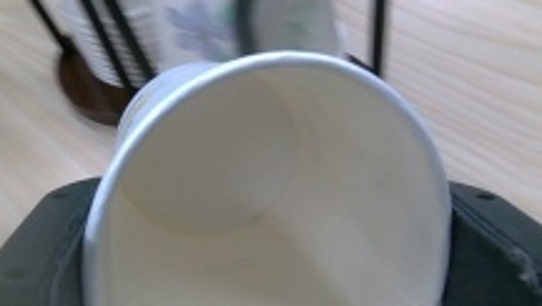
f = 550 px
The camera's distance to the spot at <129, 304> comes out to 4 inches.
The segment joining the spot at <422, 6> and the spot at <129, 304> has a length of 10 inches.
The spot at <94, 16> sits 9 inches from the camera.
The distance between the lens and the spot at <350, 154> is 4 inches.
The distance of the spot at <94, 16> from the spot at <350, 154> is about 6 inches.
